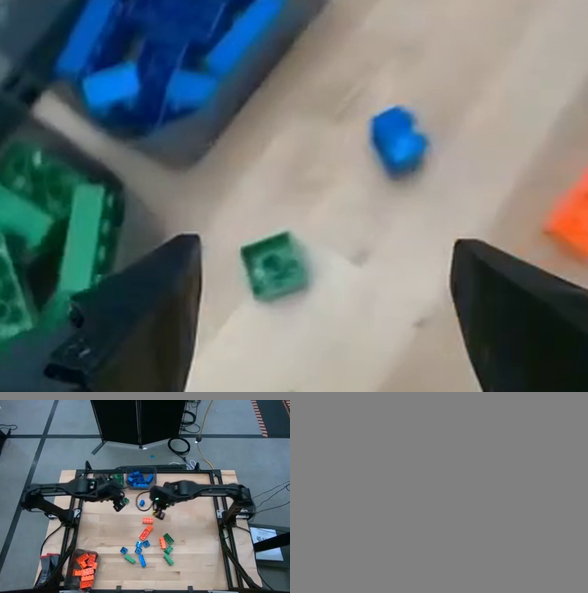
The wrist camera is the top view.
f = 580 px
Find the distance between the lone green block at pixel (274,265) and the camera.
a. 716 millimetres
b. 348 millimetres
b
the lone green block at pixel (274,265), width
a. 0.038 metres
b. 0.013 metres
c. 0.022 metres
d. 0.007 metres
a
